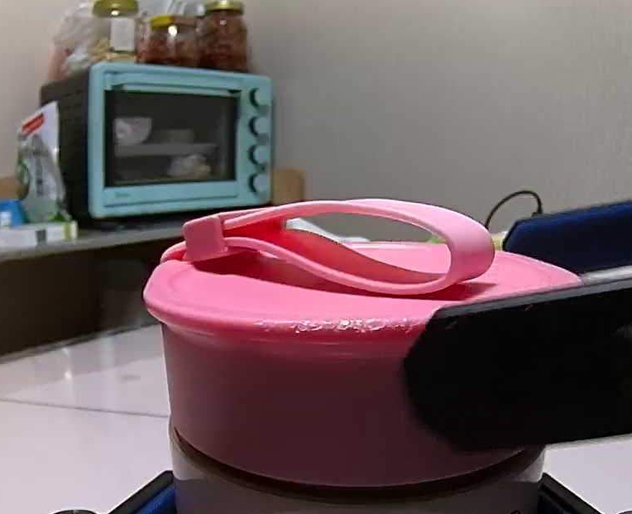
If I'm looking through this camera, how far away is the spot at pixel 232,4? Answer: The depth is 50.8 in.
closer one? the spot at pixel 485,120 / the spot at pixel 583,261 Answer: Looks like the spot at pixel 583,261.
Is it the spot at pixel 153,232 or the spot at pixel 412,399 that's farther from the camera? Answer: The more distant is the spot at pixel 153,232.
What depth does the camera see the spot at pixel 238,453 at? Answer: The spot at pixel 238,453 sits about 3.7 in away.
Taking depth into account, what's the distance between the spot at pixel 232,4 and the spot at pixel 238,453? Answer: Around 53.0 in, point to point.
What's the 3D distance the spot at pixel 153,232 to the spot at pixel 431,315? Answer: 41.5 in or so.
distance camera the spot at pixel 431,315 Answer: 3.4 in or so.
